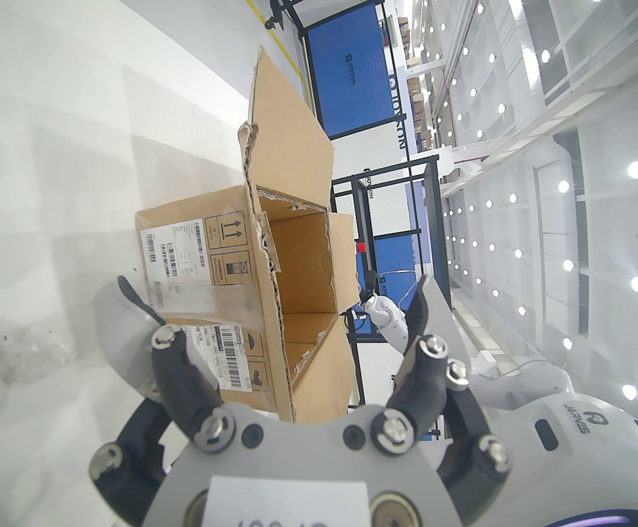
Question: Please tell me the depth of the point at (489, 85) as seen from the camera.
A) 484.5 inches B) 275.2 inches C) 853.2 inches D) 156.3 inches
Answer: D)

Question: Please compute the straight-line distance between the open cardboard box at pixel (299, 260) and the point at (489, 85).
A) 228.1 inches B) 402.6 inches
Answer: A)

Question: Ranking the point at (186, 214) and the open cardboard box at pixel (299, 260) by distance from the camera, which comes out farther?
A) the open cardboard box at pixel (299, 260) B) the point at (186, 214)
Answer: A)

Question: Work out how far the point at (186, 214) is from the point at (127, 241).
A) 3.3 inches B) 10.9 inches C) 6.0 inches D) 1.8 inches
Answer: A)

